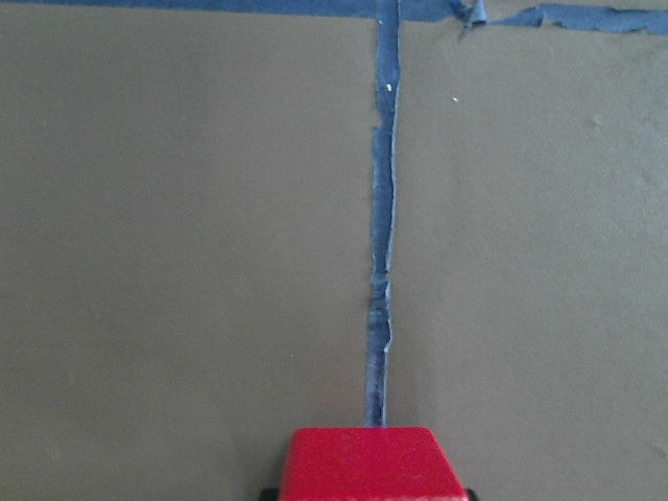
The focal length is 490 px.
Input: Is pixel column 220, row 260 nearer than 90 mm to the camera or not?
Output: no
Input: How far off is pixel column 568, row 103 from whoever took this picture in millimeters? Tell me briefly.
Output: 187 mm.
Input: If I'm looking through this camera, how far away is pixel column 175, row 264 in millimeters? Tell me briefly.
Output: Estimated at 178 mm.
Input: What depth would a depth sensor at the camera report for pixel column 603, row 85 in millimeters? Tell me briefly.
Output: About 188 mm.
